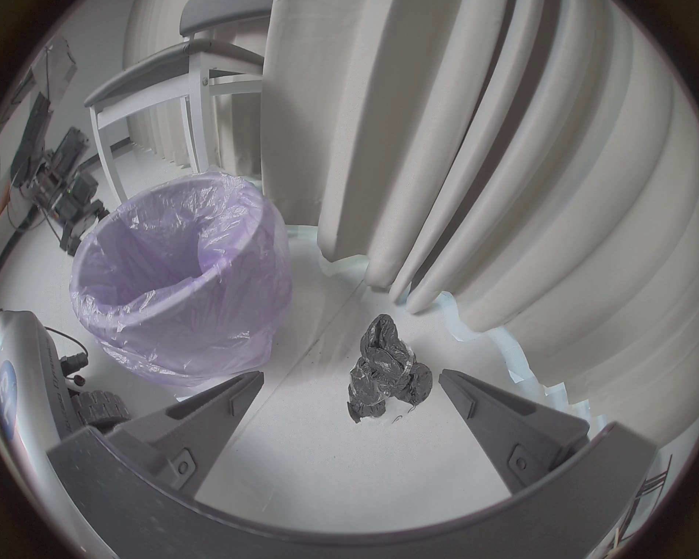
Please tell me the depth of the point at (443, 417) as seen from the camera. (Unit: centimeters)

Maybe 28.6 centimeters.

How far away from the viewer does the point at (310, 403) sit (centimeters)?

It's about 27.7 centimeters away.

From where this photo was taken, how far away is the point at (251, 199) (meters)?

Roughly 0.173 meters from the viewpoint.

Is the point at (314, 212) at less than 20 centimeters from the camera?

no

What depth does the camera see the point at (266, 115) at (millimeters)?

The depth is 287 millimeters.

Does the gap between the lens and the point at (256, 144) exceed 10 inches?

yes

